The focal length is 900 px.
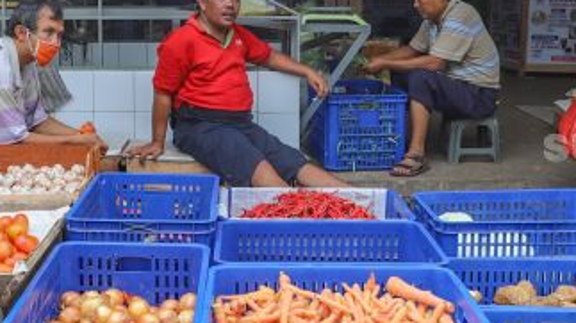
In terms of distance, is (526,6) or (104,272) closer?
(104,272)

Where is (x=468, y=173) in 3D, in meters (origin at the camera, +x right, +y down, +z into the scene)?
(1.11, 0.08, 5.62)

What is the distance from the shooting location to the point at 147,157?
193 inches

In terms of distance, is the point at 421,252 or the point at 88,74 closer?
the point at 421,252

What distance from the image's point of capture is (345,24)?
553 centimetres

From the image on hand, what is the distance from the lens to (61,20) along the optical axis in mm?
4566

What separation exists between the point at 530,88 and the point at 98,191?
6577 mm

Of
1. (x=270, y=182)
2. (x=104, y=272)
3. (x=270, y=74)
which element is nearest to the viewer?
(x=104, y=272)

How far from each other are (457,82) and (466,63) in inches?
7.1

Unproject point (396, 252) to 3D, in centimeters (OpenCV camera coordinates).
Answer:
(42, 35, 353)

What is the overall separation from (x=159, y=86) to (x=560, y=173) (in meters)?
2.55

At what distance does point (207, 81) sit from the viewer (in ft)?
16.3

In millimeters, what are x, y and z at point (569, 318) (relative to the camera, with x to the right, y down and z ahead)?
(881, 491, 2865)

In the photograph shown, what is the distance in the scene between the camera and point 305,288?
9.62 ft

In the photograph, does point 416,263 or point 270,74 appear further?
point 270,74

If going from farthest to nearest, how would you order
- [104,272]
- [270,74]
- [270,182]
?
[270,74] → [270,182] → [104,272]

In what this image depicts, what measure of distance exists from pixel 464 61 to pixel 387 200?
2024 millimetres

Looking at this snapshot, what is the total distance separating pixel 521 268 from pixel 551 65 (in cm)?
750

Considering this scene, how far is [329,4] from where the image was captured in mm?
9955

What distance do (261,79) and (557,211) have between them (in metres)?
2.16

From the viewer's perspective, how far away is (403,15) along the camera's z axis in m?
13.3

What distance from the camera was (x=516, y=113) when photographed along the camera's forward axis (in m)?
7.76

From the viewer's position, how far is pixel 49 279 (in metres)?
2.89
